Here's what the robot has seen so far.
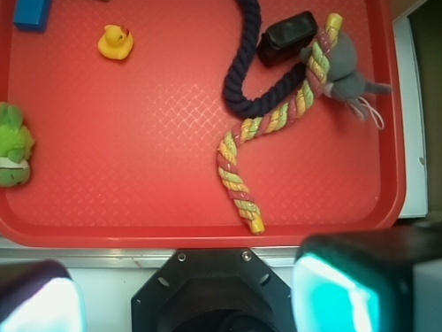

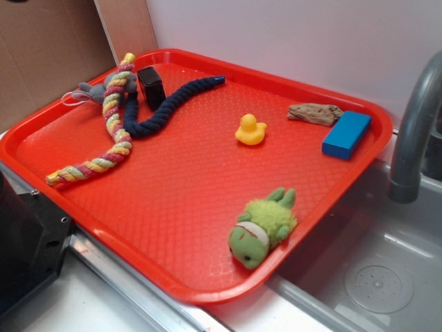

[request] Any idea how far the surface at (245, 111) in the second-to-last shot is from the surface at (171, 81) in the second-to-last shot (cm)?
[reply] 7.8
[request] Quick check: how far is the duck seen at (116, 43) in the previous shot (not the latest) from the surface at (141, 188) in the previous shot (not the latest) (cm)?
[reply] 14.2
